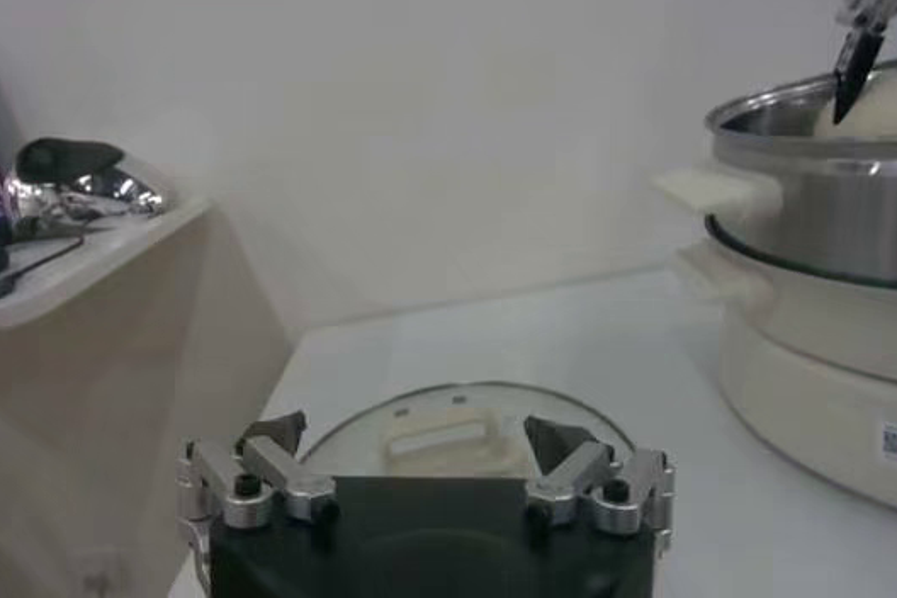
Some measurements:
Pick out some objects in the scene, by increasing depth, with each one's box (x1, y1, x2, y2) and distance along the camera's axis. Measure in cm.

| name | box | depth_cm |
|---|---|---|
| glass pot lid | [302, 382, 634, 477] | 40.2 |
| shiny silver object | [5, 155, 170, 236] | 65.6 |

